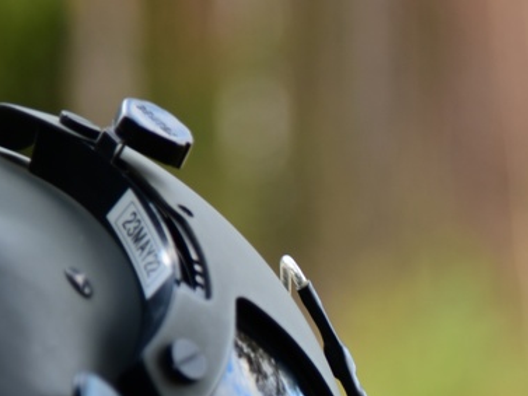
| the white label on helmet @ (140, 242) z distance from camera | 38.5 in |
| direct distance the white label on helmet @ (140, 242)–the point at (130, 343) | 1.8 in |
| the point at (172, 353) depth value | 36.8 in |
| 3D dist the point at (254, 328) to the point at (165, 255) | 2.5 in |
| the point at (165, 255) depth (from camera) | 38.2 in |
